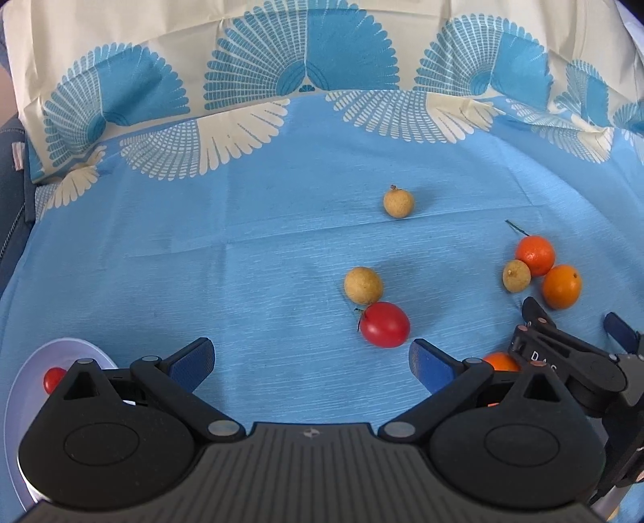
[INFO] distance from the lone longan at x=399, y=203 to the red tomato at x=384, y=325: 4 in
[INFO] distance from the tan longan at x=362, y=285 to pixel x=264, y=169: 7 in
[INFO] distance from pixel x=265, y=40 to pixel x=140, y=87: 7 in
